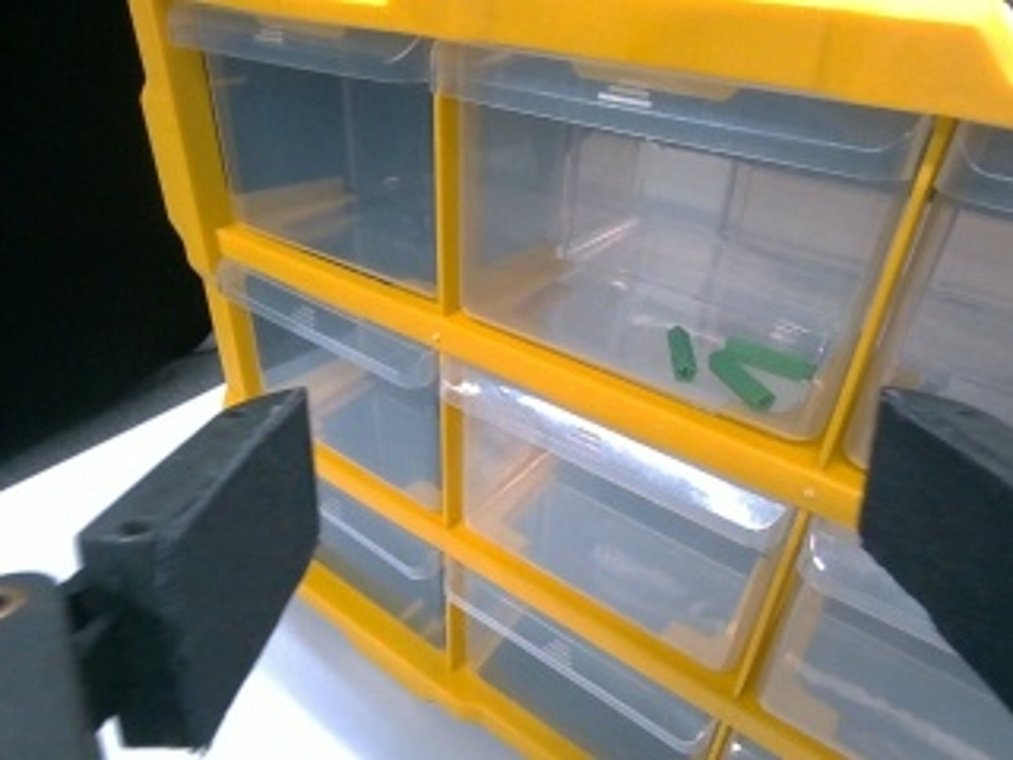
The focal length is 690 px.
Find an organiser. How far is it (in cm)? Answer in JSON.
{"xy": [647, 530], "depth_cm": 21.4}
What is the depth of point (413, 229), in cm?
22.0
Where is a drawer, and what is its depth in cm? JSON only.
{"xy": [682, 204], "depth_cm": 16.3}
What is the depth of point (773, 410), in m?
0.17
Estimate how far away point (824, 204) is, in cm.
14.3
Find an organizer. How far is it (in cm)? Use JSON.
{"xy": [868, 682], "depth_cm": 18.6}
